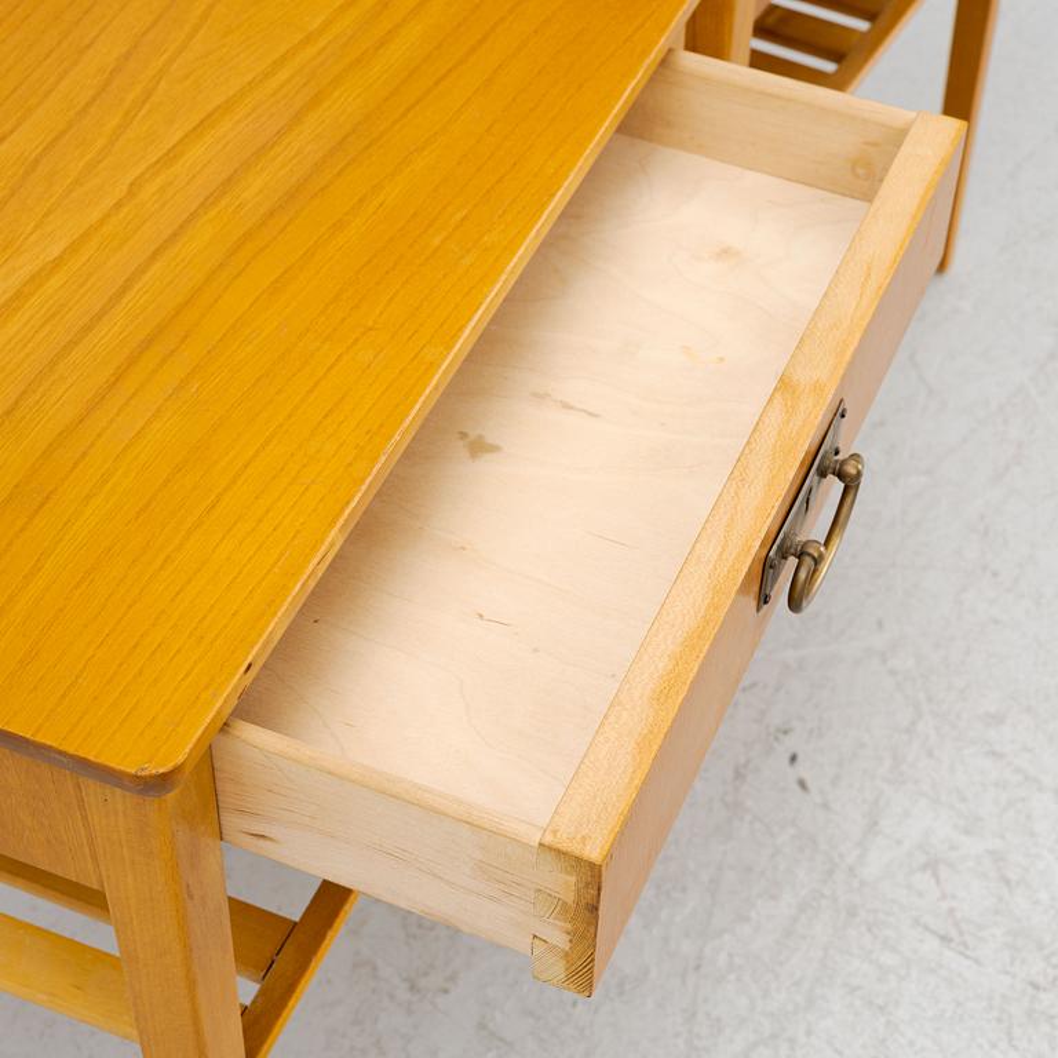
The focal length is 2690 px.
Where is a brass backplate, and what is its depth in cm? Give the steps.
Position in the image: (801, 511)
Edge pixels: (756, 608), (842, 401)
Size in pixels = sqrt((842 - 756)^2 + (608 - 401)^2) = 224 px
Real size: about 8.3 cm
Distance from the camera = focal length * real size / size in pixels = 2690 * 8.3 / 224 = 99.7 cm
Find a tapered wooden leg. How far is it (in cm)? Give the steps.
Position in the image: (171, 915)
Edge pixels: (146, 796), (196, 1055)
Size in pixels = sqrt((196 - 146)^2 + (1055 - 796)^2) = 264 px
Real size: about 8.9 cm
Distance from the camera = focal length * real size / size in pixels = 2690 * 8.9 / 264 = 90.7 cm
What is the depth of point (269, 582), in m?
0.880
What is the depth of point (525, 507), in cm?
101.9
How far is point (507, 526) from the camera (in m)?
1.012
